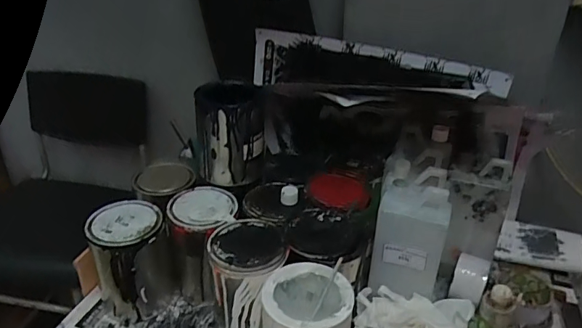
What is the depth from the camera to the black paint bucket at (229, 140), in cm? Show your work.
Edge pixels: (228, 81), (232, 186)
Physical span across the line of sight ≈ 17.4 cm
Span in pixels = √((232 − 228)² + (186 − 81)²) = 105 px
Focal length ≈ 460 px
Depth = focal length × physical span ÷ span in pixels = 460 × 17.4 ÷ 105 = 76.2 cm
